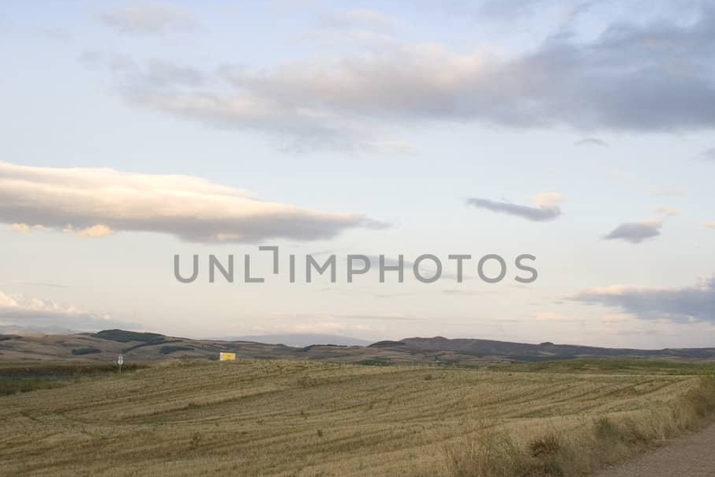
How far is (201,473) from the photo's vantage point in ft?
71.0

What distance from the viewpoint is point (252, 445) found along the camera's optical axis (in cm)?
2871

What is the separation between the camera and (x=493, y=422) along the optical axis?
105 ft

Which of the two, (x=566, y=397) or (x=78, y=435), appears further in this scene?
(x=566, y=397)

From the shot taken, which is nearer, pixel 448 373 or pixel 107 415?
pixel 107 415

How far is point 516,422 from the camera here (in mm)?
29199

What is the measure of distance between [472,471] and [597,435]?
599 centimetres

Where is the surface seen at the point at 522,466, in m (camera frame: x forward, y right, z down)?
(13.15, 2.45, 3.39)

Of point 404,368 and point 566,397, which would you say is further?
point 404,368

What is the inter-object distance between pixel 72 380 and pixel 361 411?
3007 cm

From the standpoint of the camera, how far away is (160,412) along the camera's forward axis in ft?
146

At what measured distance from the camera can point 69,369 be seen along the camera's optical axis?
7376 centimetres

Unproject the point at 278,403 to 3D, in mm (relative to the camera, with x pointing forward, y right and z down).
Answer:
(47510, -4209, 8859)

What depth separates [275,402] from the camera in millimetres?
48039

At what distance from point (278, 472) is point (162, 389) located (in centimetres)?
3539

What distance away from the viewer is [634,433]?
18773mm

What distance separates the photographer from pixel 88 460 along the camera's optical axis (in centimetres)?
2709

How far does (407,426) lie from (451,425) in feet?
6.99

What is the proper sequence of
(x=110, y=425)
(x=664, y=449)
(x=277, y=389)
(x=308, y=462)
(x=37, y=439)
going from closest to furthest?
(x=664, y=449) < (x=308, y=462) < (x=37, y=439) < (x=110, y=425) < (x=277, y=389)

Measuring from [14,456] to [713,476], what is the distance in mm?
21987

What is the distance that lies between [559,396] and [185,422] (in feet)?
63.7

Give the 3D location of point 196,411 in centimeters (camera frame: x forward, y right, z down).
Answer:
(4527, -825, 885)

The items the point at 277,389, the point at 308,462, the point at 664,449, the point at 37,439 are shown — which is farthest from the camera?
the point at 277,389
